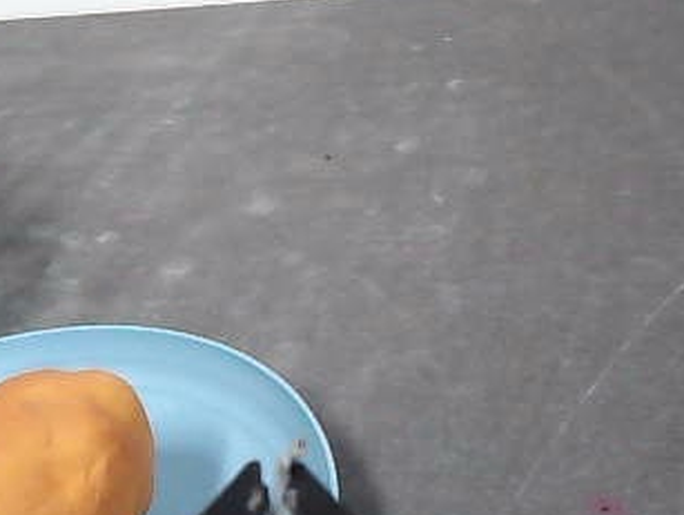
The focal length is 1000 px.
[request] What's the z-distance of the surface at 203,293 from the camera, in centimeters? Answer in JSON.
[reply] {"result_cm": 41.7}
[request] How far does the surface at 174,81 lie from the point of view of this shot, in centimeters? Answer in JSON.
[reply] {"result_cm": 64.2}
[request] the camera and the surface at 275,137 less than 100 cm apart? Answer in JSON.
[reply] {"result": true}
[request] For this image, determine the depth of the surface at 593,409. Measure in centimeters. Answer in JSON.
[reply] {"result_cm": 32.6}
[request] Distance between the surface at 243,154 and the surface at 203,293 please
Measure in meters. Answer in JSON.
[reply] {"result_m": 0.134}
